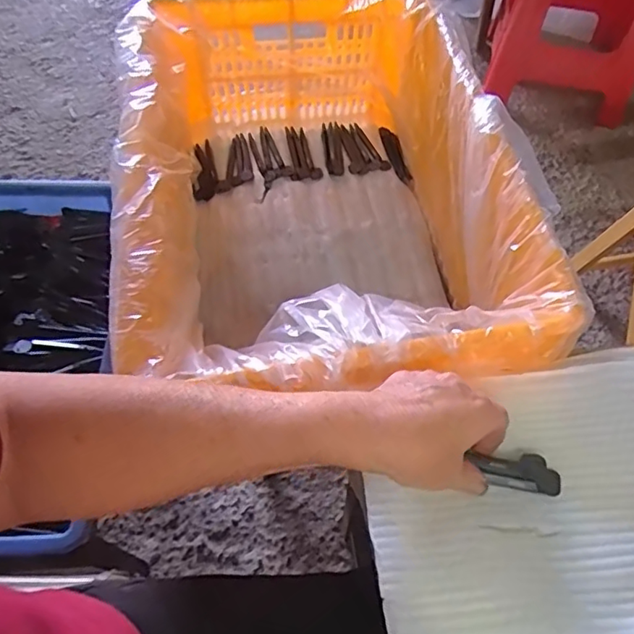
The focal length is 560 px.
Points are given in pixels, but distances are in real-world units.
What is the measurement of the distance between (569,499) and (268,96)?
58.7cm

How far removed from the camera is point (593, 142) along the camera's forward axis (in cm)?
126.1

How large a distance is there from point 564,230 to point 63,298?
3.196 ft

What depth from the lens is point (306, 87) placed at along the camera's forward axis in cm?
71.6

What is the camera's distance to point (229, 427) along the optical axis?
301 mm

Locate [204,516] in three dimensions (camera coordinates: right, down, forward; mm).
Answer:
(-169, 298, 883)

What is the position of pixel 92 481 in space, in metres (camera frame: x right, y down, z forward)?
(-0.113, 0.082, 0.294)

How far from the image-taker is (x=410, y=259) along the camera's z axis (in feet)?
2.171

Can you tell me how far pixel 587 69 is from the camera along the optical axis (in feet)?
3.860

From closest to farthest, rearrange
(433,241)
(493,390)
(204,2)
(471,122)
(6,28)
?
(493,390) < (471,122) < (204,2) < (433,241) < (6,28)

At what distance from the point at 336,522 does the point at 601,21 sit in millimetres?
1357

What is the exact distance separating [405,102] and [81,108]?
0.970 metres

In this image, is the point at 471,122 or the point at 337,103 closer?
the point at 471,122

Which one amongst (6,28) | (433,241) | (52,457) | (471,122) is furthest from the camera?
(6,28)

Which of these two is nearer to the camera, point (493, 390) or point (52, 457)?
point (52, 457)

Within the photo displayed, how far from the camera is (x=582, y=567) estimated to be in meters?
0.355

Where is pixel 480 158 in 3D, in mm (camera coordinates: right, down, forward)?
(154, -150, 505)

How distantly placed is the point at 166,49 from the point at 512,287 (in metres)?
0.430

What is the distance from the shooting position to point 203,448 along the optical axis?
30.1 centimetres

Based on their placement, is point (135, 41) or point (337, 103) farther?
point (337, 103)

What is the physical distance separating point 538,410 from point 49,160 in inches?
46.18

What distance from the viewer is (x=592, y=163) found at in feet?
4.047

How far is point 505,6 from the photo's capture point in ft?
3.937
